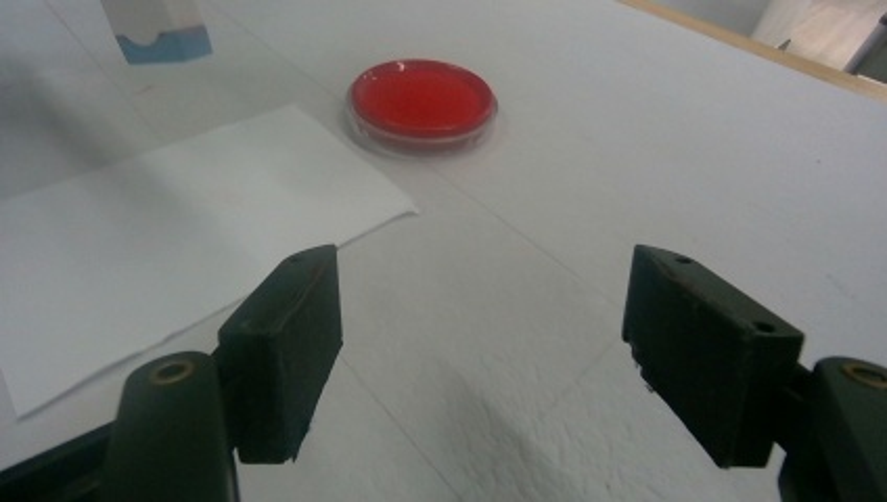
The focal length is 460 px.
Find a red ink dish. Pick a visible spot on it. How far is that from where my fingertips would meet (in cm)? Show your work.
Where the fingertips would meet: pixel (478, 277), depth ≈ 11.2 cm
Red ink dish: pixel (419, 101), depth ≈ 23.9 cm
Ahead = object depth - fingertip depth = 23.9 - 11.2 = 12.7 cm
Right of the fingertips ≈ -2.1 cm
Down from the fingertips ≈ -8.5 cm
Straight-line distance = sqrt(ahead^2 + right^2 + down^2) = sqrt(12.7^2 + (-2.1)^2 + (-8.5)^2) = 15.4 cm
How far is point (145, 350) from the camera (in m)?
0.145
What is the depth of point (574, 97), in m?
0.280
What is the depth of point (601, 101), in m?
0.278
